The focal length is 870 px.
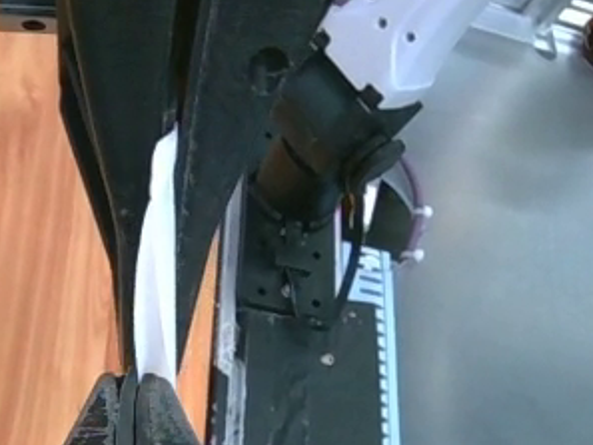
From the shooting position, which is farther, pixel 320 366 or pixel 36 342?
pixel 320 366

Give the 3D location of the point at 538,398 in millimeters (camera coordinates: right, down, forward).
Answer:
(170, 127, 651)

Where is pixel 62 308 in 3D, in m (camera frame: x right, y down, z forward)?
(-0.151, 0.055, 0.542)

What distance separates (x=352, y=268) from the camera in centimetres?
60.9

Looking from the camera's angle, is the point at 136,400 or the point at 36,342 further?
the point at 36,342

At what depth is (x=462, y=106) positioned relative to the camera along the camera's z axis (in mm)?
797

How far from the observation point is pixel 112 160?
171 millimetres

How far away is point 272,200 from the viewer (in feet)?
2.050

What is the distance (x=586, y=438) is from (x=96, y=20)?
58.1cm

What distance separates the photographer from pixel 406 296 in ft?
2.150

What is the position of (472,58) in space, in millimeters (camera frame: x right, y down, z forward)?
(154, -147, 837)

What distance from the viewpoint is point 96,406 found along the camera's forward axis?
122mm

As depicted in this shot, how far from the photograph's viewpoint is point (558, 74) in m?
0.872

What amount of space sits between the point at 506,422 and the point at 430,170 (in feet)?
0.704

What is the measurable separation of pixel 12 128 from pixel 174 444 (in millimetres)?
539

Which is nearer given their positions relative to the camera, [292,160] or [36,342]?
[36,342]

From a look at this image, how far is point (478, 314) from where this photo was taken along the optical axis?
0.672 meters

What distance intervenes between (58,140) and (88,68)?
1.553 feet

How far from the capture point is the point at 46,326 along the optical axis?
0.530m

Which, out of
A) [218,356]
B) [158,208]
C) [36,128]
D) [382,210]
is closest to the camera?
[158,208]

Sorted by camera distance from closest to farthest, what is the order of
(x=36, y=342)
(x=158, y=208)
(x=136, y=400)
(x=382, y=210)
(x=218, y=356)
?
(x=136, y=400)
(x=158, y=208)
(x=36, y=342)
(x=218, y=356)
(x=382, y=210)

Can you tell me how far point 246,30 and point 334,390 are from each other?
0.448 metres

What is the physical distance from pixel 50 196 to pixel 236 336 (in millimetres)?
161
